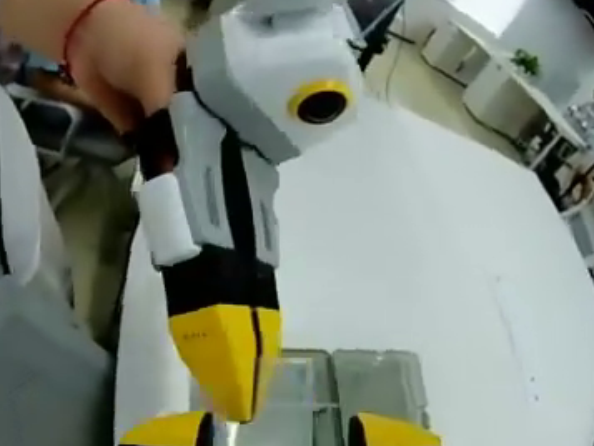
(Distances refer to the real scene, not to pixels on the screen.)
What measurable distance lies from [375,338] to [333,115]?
0.31m

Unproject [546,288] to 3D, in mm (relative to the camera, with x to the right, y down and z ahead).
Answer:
(560, 129, 633)

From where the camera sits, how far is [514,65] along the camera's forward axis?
336.1cm

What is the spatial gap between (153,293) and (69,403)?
145mm

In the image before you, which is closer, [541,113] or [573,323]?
[573,323]

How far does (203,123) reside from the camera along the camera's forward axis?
13.9 centimetres

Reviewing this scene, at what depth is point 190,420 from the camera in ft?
0.30

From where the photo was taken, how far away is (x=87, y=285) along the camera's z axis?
1.01m

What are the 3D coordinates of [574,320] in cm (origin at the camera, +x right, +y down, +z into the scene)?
(66.1, 20.6, 61.6)

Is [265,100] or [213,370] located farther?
[265,100]

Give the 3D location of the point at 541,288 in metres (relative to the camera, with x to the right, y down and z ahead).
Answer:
(0.533, 0.126, 0.621)

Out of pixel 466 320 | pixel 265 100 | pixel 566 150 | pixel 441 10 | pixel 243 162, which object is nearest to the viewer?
pixel 265 100

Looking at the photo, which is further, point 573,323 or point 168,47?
point 573,323

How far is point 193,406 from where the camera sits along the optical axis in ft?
0.91

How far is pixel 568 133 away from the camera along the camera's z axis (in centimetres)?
267.3

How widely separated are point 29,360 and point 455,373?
47.1 cm

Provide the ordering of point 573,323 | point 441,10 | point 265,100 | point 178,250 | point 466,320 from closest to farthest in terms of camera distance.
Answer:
point 178,250 → point 265,100 → point 466,320 → point 573,323 → point 441,10

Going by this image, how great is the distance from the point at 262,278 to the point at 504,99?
4.07 m

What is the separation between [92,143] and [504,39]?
18.574ft

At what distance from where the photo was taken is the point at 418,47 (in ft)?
14.90

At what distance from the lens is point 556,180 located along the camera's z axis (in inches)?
124.78

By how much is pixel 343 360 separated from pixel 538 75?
4661 millimetres

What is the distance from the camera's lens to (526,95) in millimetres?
3141
